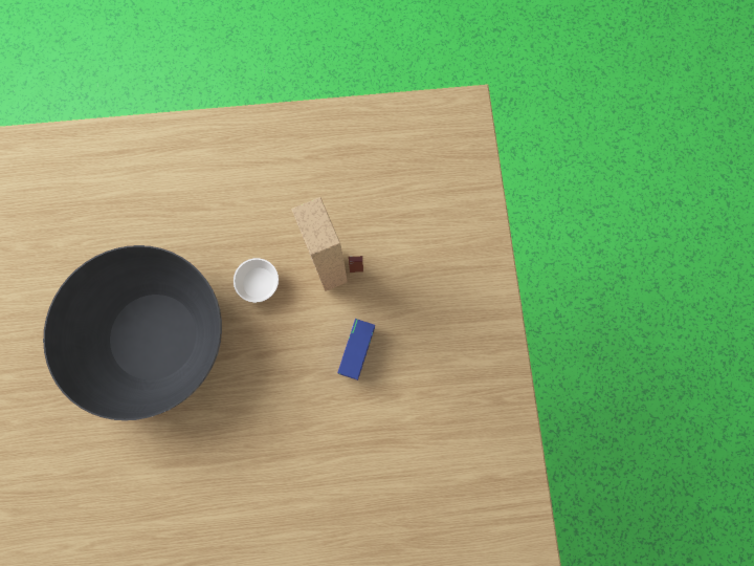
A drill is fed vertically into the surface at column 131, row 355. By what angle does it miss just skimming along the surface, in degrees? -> 90°
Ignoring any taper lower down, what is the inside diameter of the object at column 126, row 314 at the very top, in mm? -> 190 mm
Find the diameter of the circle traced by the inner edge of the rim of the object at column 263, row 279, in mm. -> 51 mm
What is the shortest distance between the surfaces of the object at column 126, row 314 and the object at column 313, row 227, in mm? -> 115 mm
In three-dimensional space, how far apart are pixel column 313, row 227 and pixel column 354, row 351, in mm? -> 191 mm
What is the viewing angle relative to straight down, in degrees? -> 11°
